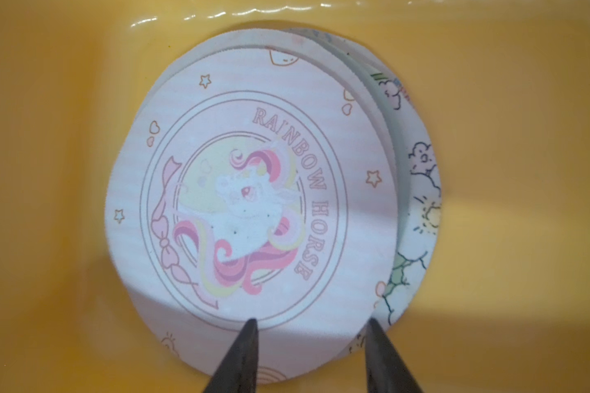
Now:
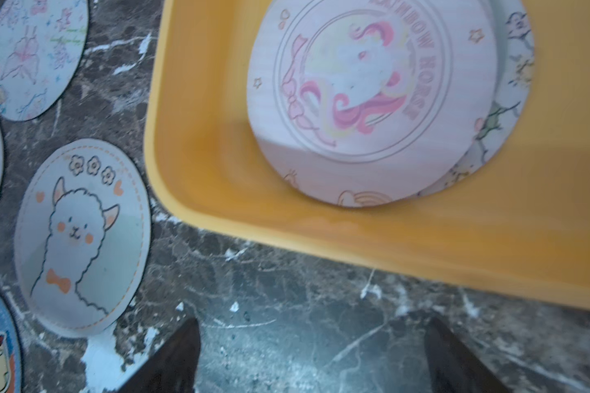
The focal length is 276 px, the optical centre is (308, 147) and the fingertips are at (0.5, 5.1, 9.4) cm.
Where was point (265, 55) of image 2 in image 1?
[130, 180]
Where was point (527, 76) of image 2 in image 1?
[433, 221]
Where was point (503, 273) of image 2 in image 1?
out of view
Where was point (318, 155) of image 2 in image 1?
[199, 318]
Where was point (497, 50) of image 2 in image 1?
[397, 197]
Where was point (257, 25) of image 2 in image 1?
[122, 136]
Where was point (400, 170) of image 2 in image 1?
[295, 342]
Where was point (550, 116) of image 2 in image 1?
[459, 269]
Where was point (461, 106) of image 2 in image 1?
[359, 266]
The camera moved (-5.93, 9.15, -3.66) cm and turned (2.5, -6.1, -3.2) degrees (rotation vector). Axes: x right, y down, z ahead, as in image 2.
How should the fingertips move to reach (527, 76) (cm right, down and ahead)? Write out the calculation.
Match in image 1: (433, 221)
Lens distortion: small
With the camera's turn undone = (433, 221) rotated by (-2.5, 6.1, 3.2) degrees = (467, 247)
Shift in y = 247 − 76 = 171 px
Pixels from centre = 247 − 147 = 100 px
Depth = (focal length × move down − pixels from centre × move ahead) ÷ shift = (276 × 9.15 − 100 × (-3.66)) ÷ 171 = (2525.4 − (-366)) ÷ 171 = 2891.4 ÷ 171 = 16.9 cm
Right of the camera ≈ 13.4 cm
Down from the camera ≈ -4.1 cm
Offset = (right, down, depth) − fingertips = (13.4, -4.1, 16.9) − (0.5, 5.1, 9.4) = (12.9, -9.2, 7.5) cm
Between the fingers? no
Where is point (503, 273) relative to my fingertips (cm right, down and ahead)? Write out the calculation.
Match in image 1: out of view, so can't triangulate
Depth by eye ≈ 11.5 cm
Right of the camera ≈ 8.1 cm
Down from the camera ≈ 4.9 cm
Offset = (right, down, depth) − fingertips = (8.1, 4.9, 11.5) − (0.5, 5.1, 9.4) = (7.6, -0.2, 2.1) cm
Between the fingers? no
